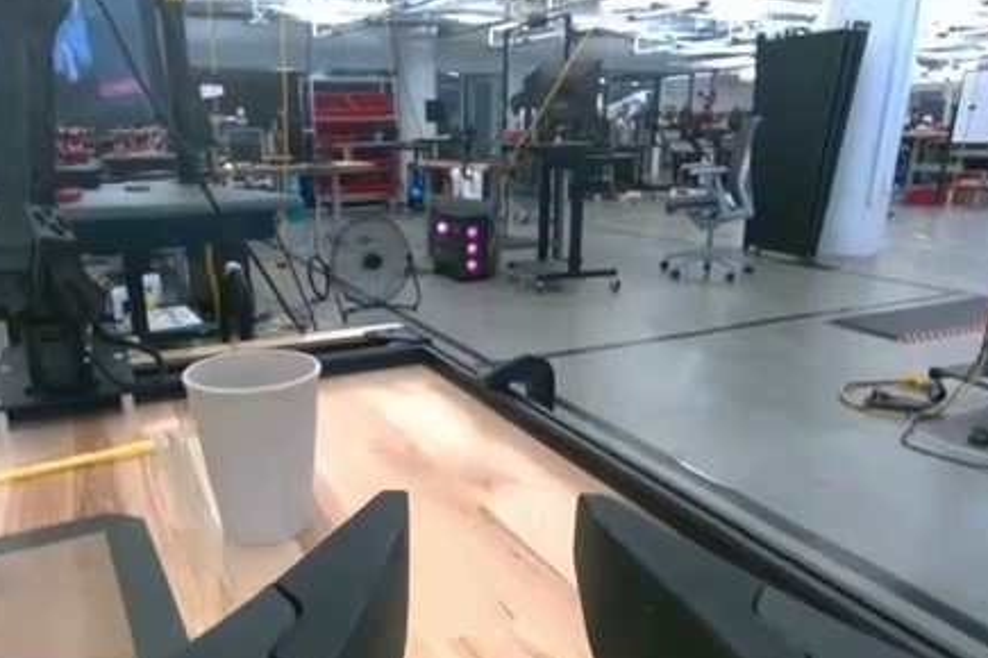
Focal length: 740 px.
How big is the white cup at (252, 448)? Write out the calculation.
Physical size: about 12.4 cm
Edges: (252, 350), (252, 545)
Size in the image = 545 - 350 = 195 px
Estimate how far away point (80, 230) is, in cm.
106.0
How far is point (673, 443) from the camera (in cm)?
259.9
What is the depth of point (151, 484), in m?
0.533
